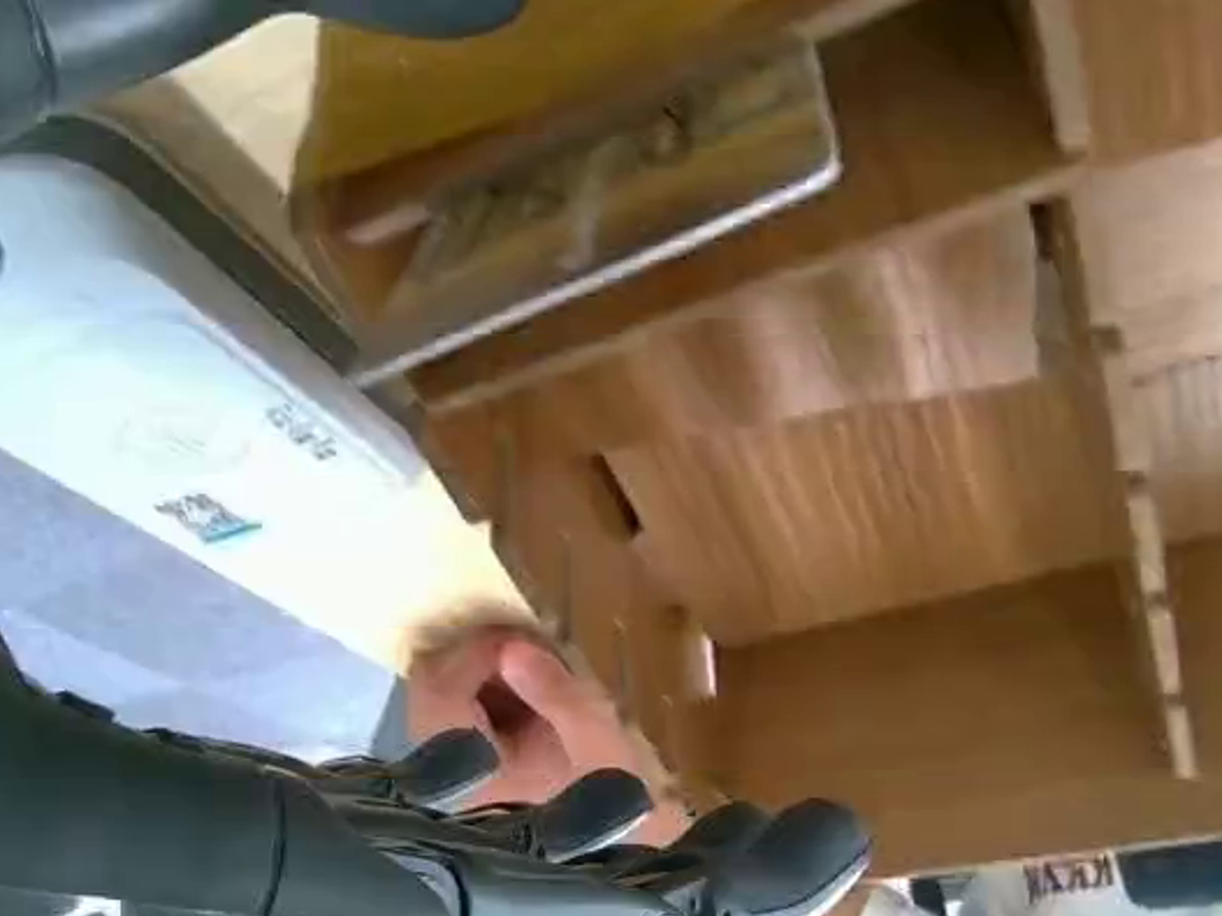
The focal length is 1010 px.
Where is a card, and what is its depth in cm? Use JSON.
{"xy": [594, 170], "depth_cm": 12.0}
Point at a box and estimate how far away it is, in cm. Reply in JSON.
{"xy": [1058, 583], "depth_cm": 22.2}
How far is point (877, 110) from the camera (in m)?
0.14
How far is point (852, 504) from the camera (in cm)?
21.8
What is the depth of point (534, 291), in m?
0.10
